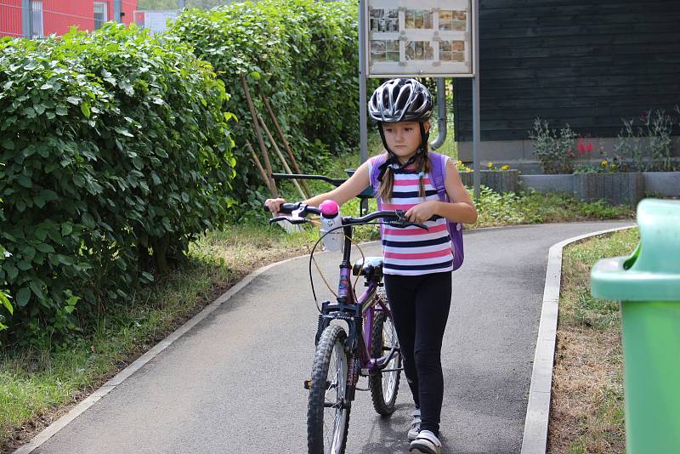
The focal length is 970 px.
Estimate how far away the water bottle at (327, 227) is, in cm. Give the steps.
Opposite edges: (328, 200), (333, 251)
Real span ~ 22.4 cm
Span in the image = sqrt((333 - 328)**2 + (251 - 200)**2) = 51 px
Distance = focal length * real span / span in the image = 970 * 22.4 / 51 = 426.0 cm
